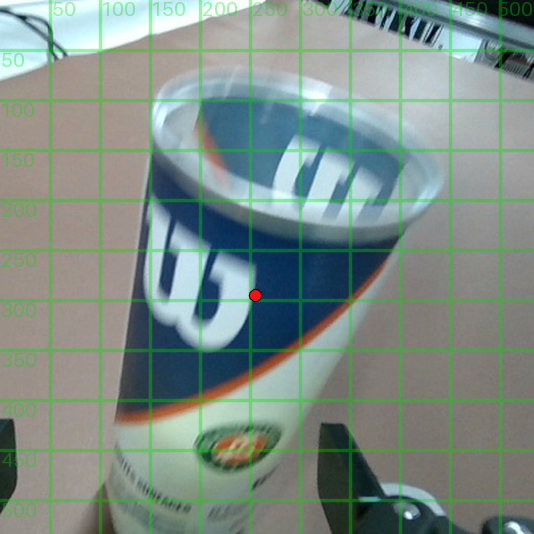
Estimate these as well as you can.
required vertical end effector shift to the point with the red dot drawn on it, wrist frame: 5.7 centimeters up
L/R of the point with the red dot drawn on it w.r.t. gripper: Right
